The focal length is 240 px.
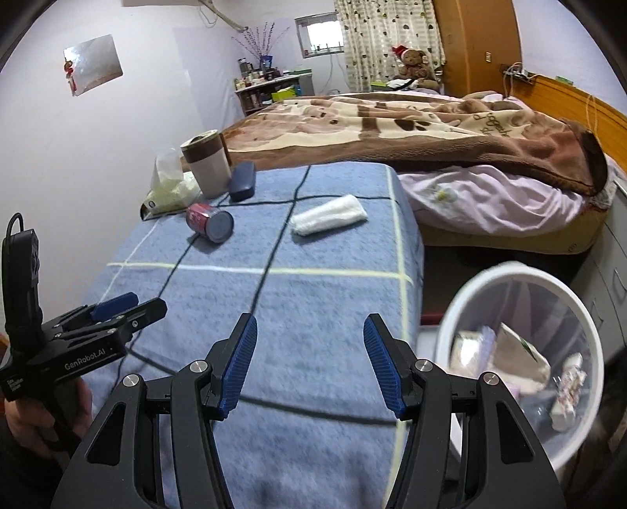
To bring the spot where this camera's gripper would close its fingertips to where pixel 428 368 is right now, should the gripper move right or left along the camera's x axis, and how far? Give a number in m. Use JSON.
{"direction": "right", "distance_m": 0.042}

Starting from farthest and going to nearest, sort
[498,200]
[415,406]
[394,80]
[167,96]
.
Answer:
1. [394,80]
2. [167,96]
3. [498,200]
4. [415,406]

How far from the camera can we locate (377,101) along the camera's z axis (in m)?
1.205

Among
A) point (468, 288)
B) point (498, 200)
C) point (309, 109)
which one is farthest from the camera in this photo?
point (309, 109)

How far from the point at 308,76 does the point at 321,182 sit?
244.2cm

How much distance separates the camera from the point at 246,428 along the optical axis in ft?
0.546

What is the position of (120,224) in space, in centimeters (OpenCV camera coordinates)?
(-113.6, -21.3, 112.7)

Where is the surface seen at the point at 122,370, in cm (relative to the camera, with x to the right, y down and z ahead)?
(-23.9, 14.4, 21.9)

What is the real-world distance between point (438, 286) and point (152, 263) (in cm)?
77.6

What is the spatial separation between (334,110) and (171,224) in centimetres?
97.3

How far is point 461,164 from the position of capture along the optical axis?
48.5 cm

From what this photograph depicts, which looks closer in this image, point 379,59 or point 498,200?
point 498,200

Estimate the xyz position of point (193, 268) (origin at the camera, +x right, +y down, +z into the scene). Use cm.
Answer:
(-16.8, 1.4, 32.8)

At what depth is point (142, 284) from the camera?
1.084ft

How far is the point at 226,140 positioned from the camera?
3.023 ft

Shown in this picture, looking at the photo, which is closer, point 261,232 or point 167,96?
point 261,232

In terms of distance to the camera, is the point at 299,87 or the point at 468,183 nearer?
the point at 468,183

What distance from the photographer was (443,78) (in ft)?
5.438

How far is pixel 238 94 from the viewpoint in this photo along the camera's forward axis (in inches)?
80.67

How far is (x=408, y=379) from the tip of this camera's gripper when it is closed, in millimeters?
69

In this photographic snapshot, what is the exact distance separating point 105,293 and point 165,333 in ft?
0.735

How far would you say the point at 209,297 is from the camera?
283mm

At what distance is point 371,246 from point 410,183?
0.313 metres

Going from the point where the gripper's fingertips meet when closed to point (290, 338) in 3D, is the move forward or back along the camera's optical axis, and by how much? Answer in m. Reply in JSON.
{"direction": "forward", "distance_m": 0.096}

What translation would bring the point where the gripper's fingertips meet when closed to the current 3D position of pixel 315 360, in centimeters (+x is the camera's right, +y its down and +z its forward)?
(0.6, 5.5, 7.6)

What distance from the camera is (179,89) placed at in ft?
4.402

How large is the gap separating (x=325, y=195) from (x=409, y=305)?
9.01 inches
